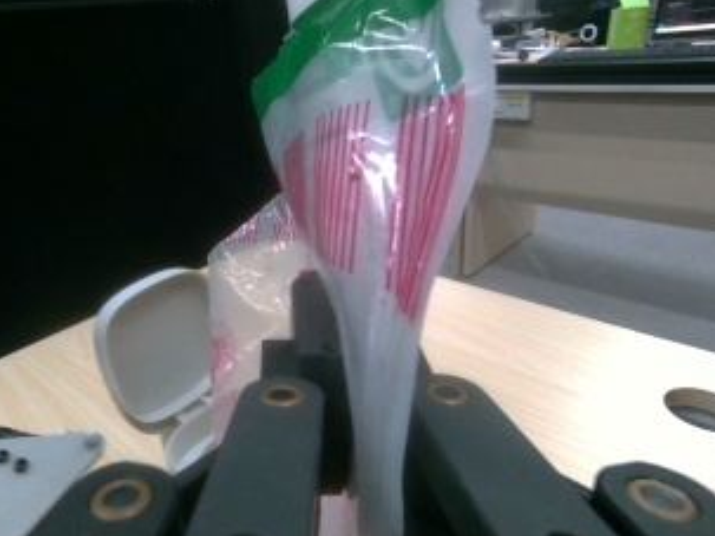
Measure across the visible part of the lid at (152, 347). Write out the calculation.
Actual size ≈ 8.0 cm
Edges: (152, 275), (152, 421)
Size in the image = 421 - 275 = 146 px
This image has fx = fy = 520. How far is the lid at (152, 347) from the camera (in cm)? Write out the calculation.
Distance from the camera = focal length · actual size / size in the image = 520 · 8.0 / 146 = 28.5 cm
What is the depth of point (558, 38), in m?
2.020
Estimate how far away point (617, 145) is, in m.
1.487
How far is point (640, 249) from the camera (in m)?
2.098
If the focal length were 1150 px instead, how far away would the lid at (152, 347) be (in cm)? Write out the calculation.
Distance from the camera = focal length · actual size / size in the image = 1150 · 8.0 / 146 = 63.0 cm
